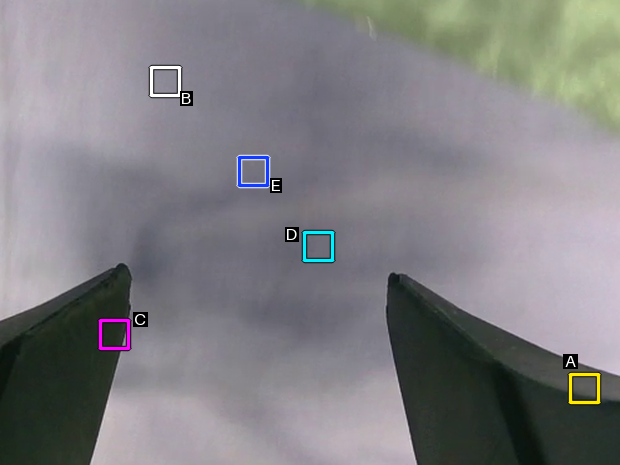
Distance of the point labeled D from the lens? 7 inches
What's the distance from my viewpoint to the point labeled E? 6 inches
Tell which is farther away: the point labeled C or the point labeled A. the point labeled C
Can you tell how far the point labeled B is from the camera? 6 inches
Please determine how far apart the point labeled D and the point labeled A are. 4 inches
